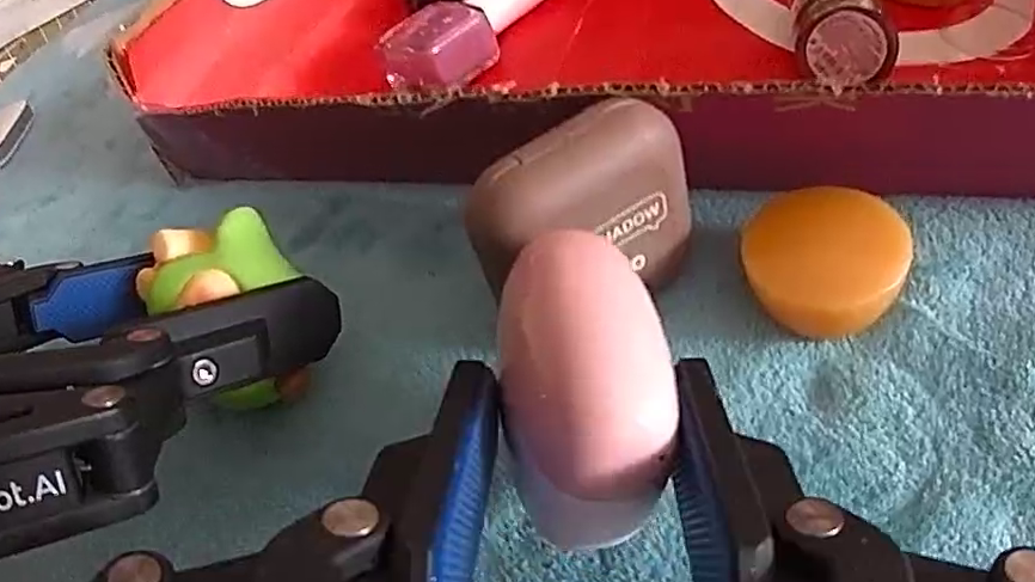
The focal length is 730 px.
[request] To slide the orange puck to the horizontal centre of the photo, which way should it move, left or right? Format: JSON
[reply] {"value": "left"}
[request] Suppose the red-lined cardboard box at [935, 155] gets bumped rightward in the photo. Does that move it toward the centre? Format: JSON
[reply] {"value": "no"}
[request] Which side should I shove the orange puck from, left or right, so it slides out of the frame across the closer side edge? Format: JSON
[reply] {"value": "left"}
